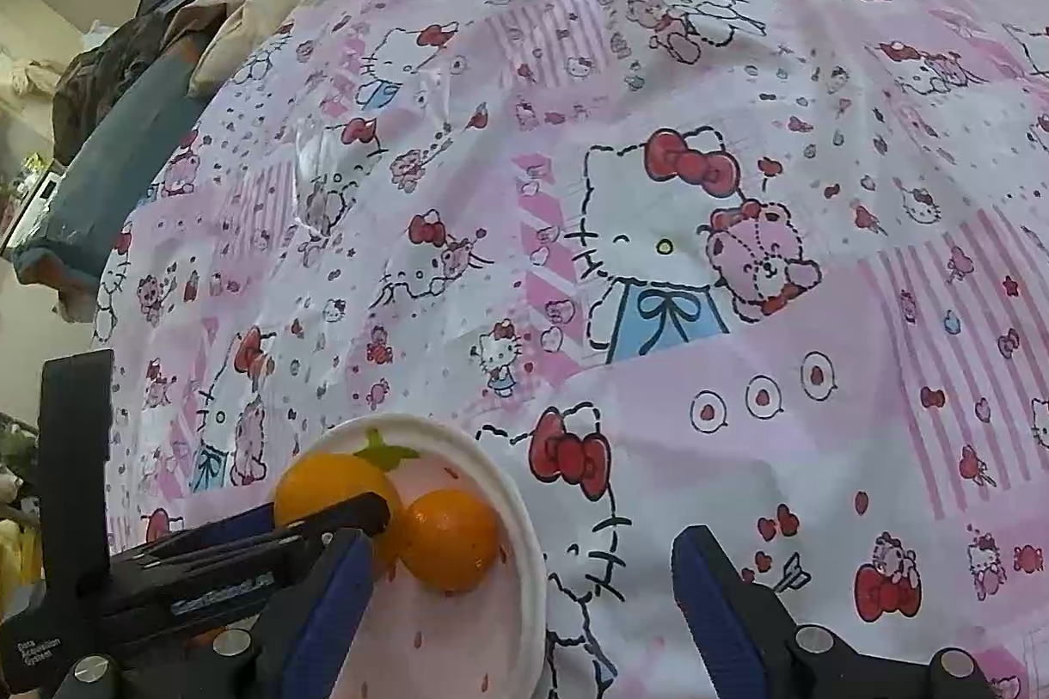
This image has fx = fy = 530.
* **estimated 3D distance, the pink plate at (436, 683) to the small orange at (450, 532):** 0.078 meters.
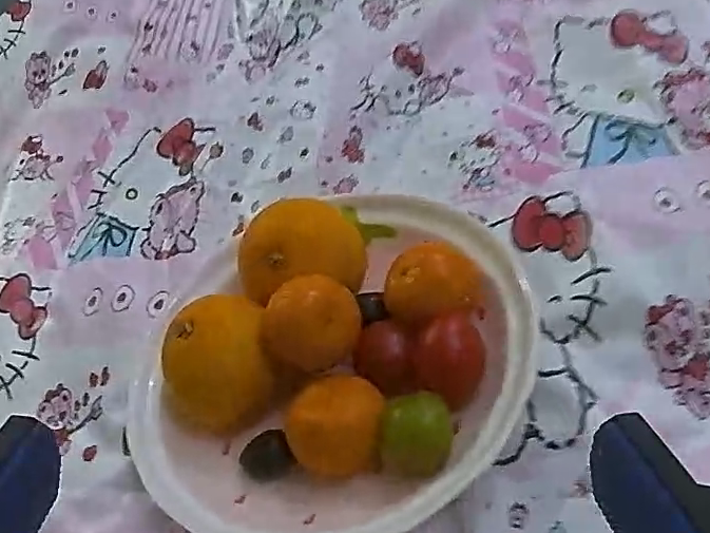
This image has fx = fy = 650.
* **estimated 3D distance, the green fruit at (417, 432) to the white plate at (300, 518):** 0.063 meters.
